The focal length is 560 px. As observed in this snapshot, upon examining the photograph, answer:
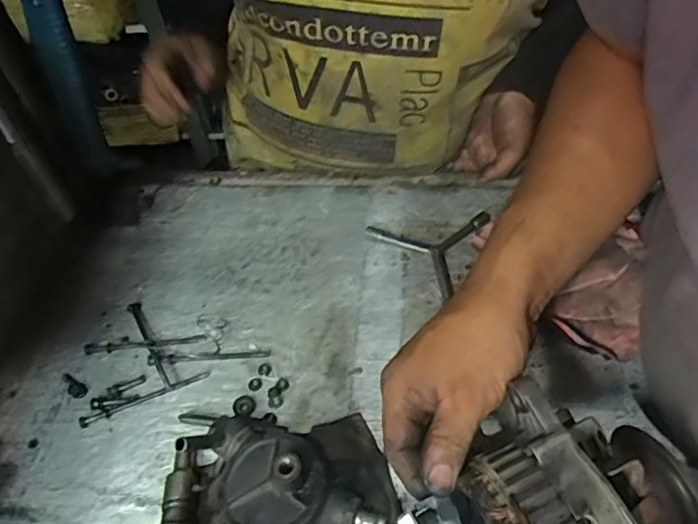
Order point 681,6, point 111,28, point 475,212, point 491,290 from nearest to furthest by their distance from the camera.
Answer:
1. point 681,6
2. point 491,290
3. point 475,212
4. point 111,28

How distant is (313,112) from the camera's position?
0.55 meters

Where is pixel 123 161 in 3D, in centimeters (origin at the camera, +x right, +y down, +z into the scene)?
(-53.8, -24.0, 138.2)

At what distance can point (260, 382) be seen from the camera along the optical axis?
0.47m

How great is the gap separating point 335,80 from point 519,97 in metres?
0.18

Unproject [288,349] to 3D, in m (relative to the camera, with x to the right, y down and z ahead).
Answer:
(-0.052, 0.075, 0.488)

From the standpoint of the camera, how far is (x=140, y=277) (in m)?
0.55

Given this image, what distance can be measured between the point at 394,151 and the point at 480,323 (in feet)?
0.90

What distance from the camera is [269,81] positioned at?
0.56 m

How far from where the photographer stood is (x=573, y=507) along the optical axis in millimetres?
273

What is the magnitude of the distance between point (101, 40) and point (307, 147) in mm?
821

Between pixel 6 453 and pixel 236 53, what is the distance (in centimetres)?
44.0

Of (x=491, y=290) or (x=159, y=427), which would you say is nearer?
(x=491, y=290)

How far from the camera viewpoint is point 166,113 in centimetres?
53.9

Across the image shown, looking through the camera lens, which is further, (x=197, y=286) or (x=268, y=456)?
(x=197, y=286)

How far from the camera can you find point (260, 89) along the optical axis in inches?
22.83

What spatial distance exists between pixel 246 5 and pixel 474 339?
384mm

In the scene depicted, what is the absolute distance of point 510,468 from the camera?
303 millimetres

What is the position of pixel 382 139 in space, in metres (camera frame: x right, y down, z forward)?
(0.033, -0.121, 0.555)

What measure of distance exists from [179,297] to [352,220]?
18.2cm

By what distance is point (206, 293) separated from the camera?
53.0 cm

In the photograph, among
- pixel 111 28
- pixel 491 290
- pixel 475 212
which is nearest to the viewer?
pixel 491 290

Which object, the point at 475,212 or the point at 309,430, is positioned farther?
the point at 475,212
